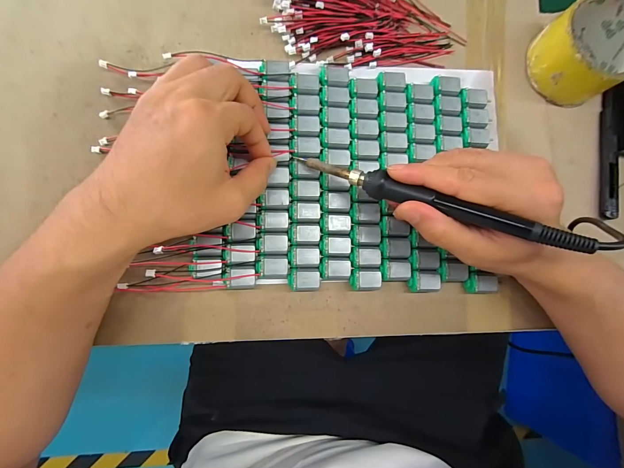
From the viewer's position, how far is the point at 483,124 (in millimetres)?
287

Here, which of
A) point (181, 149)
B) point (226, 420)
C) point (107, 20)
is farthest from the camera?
point (226, 420)

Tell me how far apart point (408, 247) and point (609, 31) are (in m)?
0.298

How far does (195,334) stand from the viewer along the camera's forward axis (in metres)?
0.259

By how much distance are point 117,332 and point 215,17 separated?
29.7 cm

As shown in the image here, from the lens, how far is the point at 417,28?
29.9cm

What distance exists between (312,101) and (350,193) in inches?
3.51

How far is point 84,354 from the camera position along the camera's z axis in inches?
8.87

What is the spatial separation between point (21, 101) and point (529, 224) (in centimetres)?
39.8

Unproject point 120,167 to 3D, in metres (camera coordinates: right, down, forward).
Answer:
(-0.111, -0.039, 0.176)

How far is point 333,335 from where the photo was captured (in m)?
0.272

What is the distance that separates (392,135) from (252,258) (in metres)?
0.167

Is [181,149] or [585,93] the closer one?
[181,149]

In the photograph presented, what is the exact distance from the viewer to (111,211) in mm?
170

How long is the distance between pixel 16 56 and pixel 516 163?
1.332ft

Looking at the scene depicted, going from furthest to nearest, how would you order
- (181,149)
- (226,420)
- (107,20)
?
(226,420), (107,20), (181,149)

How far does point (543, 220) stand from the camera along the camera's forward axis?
187 mm

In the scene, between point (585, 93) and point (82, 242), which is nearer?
point (82, 242)

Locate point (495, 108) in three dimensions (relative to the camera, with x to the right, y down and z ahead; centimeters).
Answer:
(18.2, -12.5, 30.2)

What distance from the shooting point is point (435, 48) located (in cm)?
30.2

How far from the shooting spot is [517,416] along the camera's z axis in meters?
1.048

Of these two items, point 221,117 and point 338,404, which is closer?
point 221,117

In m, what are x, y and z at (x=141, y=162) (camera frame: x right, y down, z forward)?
(-0.097, -0.041, 0.173)
